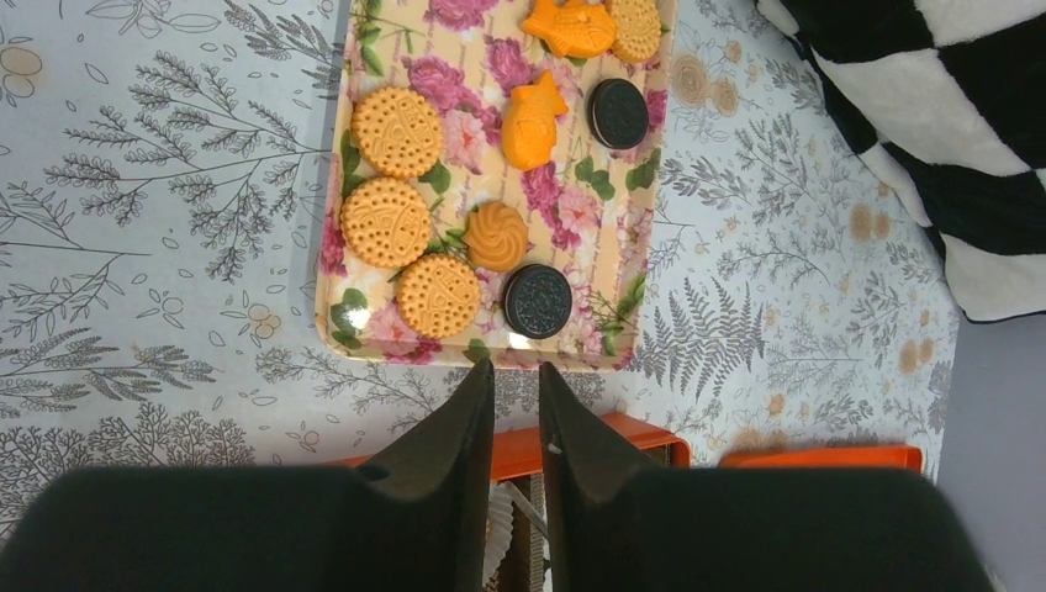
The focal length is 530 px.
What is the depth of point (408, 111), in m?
0.282
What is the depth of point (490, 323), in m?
0.326
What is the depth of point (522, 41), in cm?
32.4
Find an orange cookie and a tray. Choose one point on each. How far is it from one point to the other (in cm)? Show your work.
Orange cookie: pixel (386, 225), depth ≈ 28.0 cm
Tray: pixel (448, 48), depth ≈ 30.1 cm
Difference across the image ≈ 10.8 cm
Depth difference = 30.1 − 28.0 = 2.1 cm
Straight-line distance = √(difference across the image² + depth difference²) = √(10.8² + 2.1²) = 11.0 cm
